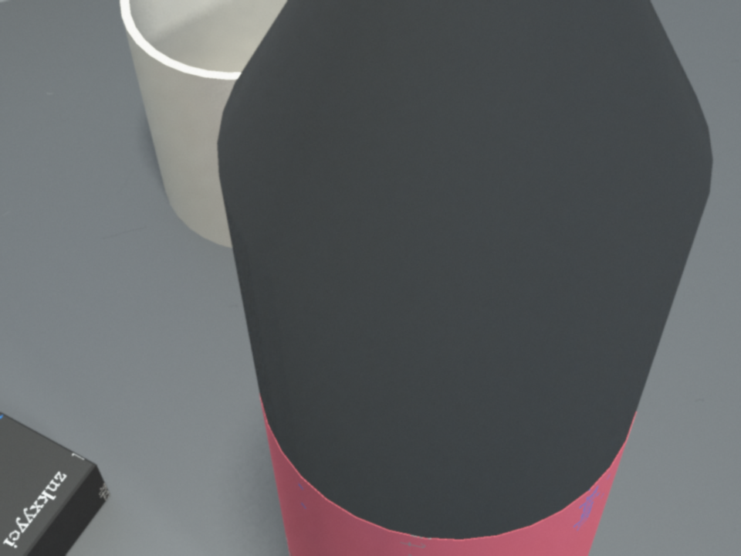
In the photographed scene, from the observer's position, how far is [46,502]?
1.306 ft

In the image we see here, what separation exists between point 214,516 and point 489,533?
19.2cm

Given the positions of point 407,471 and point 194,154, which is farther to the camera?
point 194,154

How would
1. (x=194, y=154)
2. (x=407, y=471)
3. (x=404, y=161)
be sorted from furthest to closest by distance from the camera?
(x=194, y=154) → (x=407, y=471) → (x=404, y=161)

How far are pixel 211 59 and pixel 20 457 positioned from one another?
0.19 m

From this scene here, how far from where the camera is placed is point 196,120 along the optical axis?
43.1 cm

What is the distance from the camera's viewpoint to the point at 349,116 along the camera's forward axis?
17.8 centimetres

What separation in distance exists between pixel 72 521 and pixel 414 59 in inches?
11.24

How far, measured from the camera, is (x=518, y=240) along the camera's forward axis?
180 millimetres

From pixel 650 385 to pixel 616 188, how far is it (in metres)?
0.28

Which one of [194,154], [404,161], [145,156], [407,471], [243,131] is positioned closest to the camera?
[404,161]

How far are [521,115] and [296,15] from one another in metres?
0.04

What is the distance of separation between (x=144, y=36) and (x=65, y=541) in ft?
0.63

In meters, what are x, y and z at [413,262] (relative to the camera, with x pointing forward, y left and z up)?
(0.183, -0.007, 0.002)

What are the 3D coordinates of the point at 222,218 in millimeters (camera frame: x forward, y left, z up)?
(476, 59, 24)

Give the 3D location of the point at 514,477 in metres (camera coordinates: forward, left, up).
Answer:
(0.230, -0.028, -0.038)

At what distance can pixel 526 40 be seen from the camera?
0.548 ft

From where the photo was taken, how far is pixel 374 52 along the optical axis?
0.17m

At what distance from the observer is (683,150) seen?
195 mm

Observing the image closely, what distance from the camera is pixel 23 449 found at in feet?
1.34

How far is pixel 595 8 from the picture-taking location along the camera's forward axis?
17.1cm

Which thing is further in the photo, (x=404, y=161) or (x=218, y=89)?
(x=218, y=89)
